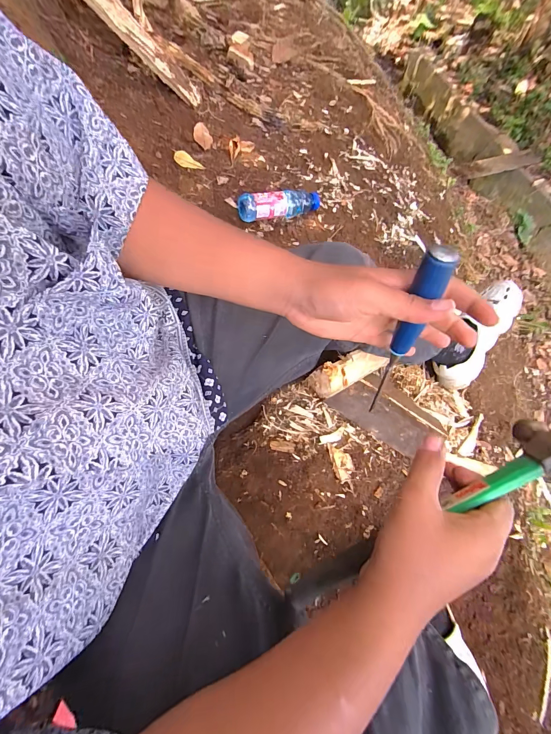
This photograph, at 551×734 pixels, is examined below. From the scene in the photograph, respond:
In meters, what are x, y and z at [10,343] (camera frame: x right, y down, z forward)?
(-0.152, -0.014, 0.191)

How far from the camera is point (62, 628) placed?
219 millimetres

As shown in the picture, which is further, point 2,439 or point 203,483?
point 203,483

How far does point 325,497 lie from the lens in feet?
2.080

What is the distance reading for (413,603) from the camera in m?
0.203

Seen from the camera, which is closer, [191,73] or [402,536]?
[402,536]

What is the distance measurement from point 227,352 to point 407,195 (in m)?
1.056

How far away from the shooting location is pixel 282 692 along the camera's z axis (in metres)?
0.203

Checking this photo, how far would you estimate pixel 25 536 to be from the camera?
208mm

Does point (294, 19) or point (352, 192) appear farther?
point (294, 19)

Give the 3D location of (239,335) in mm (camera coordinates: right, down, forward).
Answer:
(-51, -44, 467)

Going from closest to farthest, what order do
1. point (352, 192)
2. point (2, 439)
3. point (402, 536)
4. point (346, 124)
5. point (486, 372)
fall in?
point (2, 439)
point (402, 536)
point (352, 192)
point (346, 124)
point (486, 372)

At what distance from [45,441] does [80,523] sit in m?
0.088

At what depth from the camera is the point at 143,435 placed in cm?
26.6

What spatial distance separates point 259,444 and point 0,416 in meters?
0.491

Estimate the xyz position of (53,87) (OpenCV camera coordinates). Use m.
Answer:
(-0.160, -0.202, 0.240)

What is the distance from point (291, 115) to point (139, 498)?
1.276m

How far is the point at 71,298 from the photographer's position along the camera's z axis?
0.699 ft

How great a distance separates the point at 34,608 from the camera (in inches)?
8.11

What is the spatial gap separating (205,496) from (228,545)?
62mm

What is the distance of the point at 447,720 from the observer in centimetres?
34.6

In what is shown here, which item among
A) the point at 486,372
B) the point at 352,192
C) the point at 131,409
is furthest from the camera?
the point at 486,372

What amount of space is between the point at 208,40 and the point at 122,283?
54.47 inches
